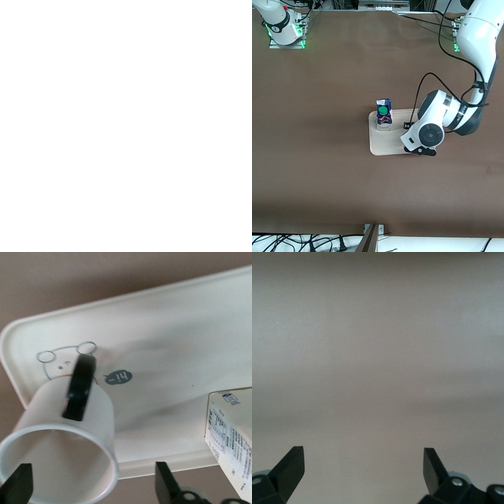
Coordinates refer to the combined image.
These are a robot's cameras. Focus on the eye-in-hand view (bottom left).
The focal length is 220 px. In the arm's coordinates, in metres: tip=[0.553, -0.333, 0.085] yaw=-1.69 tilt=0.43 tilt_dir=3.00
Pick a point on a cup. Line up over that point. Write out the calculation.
Cup: at (61, 446)
Where the gripper would land: (100, 402)
Offset right in the picture ≈ -0.043 m
Offset up in the picture ≈ -0.041 m
Picture right, in the arm's axes = (cos(yaw), sin(yaw)) = (cos(-1.69), sin(-1.69)) = (-0.119, -0.993)
Picture up, in the arm's axes = (-sin(yaw), cos(yaw)) = (0.993, -0.119)
Move = offset right × picture right + offset up × picture up = -0.043 × (-0.119, -0.993) + (-0.041) × (0.993, -0.119) = (-0.036, 0.048) m
Target = tip + move = (0.553, -0.333) + (-0.036, 0.048) = (0.517, -0.285) m
Length of the move = √((-0.036)² + 0.048²) = 0.060 m
Lined up to begin with (within 0.02 m)? 0.060 ≥ 0.02, so no
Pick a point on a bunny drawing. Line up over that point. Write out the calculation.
Bunny drawing: at (64, 357)
Where the gripper would land: (100, 402)
Offset right in the picture ≈ -0.033 m
Offset up in the picture ≈ 0.054 m
Picture right, in the arm's axes = (cos(yaw), sin(yaw)) = (cos(-1.69), sin(-1.69)) = (-0.119, -0.993)
Picture up, in the arm's axes = (-sin(yaw), cos(yaw)) = (0.993, -0.119)
Move = offset right × picture right + offset up × picture up = -0.033 × (-0.119, -0.993) + 0.054 × (0.993, -0.119) = (0.058, 0.026) m
Target = tip + move = (0.553, -0.333) + (0.058, 0.026) = (0.611, -0.307) m
Length of the move = √(0.058² + 0.026²) = 0.064 m
Lined up to begin with (within 0.02 m)? 0.064 ≥ 0.02, so no
